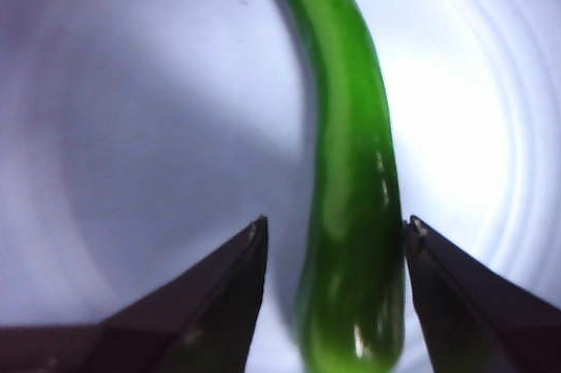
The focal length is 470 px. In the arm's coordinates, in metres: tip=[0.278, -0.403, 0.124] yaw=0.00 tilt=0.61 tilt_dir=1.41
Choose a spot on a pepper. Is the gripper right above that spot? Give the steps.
Pepper: at (346, 189)
Where the gripper would land: (330, 236)
Offset right in the image ≈ 0.006 m
Offset up in the image ≈ 0.016 m
Image right, in the arm's axes = (cos(yaw), sin(yaw)) = (cos(0.00), sin(0.00)) = (1.000, 0.000)
Image up, in the arm's axes = (-sin(yaw), cos(yaw)) = (0.000, 1.000)
Move = offset right · image right + offset up · image up = 0.006 · (1.000, 0.000) + 0.016 · (0.000, 1.000) = (0.006, 0.016) m
New position = tip + move = (0.278, -0.403) + (0.006, 0.016) = (0.284, -0.387) m
Length of the move = √(0.006² + 0.016²) = 0.017 m
Lined up (within 0.02 m)? 0.017 < 0.02, so yes
